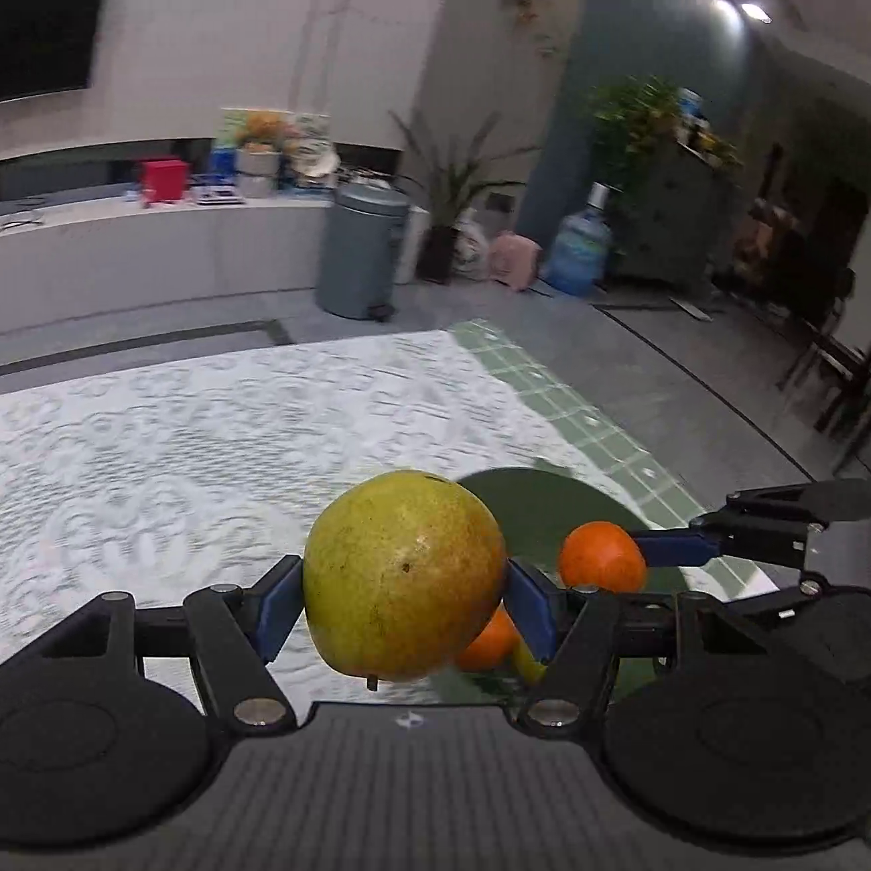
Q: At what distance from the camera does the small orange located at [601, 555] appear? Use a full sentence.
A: The camera sees the small orange located at [601, 555] at a depth of 8.0 inches.
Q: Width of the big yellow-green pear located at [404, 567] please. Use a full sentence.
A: The span of the big yellow-green pear located at [404, 567] from edge to edge is 2.2 inches.
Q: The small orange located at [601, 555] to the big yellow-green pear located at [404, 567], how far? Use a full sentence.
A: The vector from the small orange located at [601, 555] to the big yellow-green pear located at [404, 567] has a length of 4.6 inches.
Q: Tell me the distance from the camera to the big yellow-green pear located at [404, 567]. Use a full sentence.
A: The big yellow-green pear located at [404, 567] sits 5.0 inches from the camera.
